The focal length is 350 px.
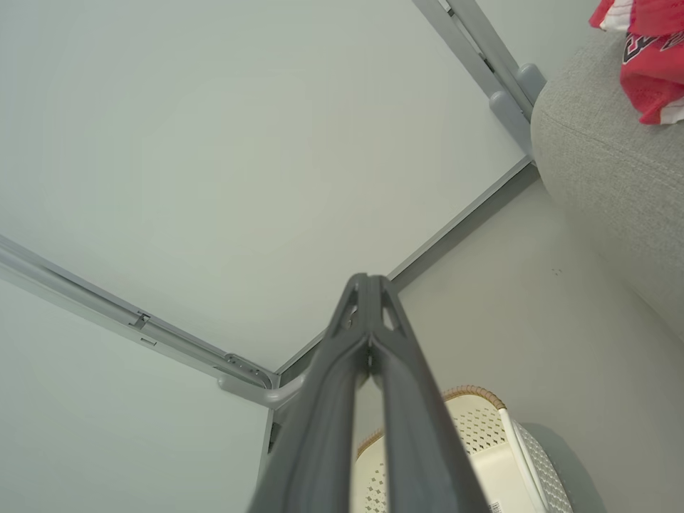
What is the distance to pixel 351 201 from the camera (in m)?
0.790

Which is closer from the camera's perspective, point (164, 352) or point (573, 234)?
point (573, 234)

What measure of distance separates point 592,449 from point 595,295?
0.227 metres

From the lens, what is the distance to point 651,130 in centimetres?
23.1

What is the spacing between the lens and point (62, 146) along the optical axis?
0.706m

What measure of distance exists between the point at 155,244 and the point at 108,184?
16.1 cm

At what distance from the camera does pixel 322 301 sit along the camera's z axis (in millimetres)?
943

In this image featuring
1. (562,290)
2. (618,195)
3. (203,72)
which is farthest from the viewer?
(203,72)

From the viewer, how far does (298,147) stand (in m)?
0.724

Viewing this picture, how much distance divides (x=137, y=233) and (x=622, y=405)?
3.140 feet

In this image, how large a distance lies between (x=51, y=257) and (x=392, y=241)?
2.702 feet

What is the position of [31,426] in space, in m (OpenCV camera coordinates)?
(-0.540, 0.296, 0.607)

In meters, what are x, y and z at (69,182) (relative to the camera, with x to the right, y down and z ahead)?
(-0.578, -0.158, 0.749)

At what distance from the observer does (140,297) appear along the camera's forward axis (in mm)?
922

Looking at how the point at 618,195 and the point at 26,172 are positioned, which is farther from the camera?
the point at 26,172

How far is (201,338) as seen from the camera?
100.5cm

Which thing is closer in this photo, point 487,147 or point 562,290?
point 562,290

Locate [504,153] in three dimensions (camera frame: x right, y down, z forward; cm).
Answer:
(35.1, -22.1, 73.2)

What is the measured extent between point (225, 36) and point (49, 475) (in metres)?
0.810

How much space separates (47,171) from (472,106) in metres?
0.884

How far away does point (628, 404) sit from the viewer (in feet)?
1.381

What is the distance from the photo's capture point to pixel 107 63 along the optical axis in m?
0.631

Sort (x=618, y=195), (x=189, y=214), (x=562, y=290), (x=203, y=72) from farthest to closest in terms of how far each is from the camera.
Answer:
(x=189, y=214) > (x=203, y=72) > (x=562, y=290) > (x=618, y=195)
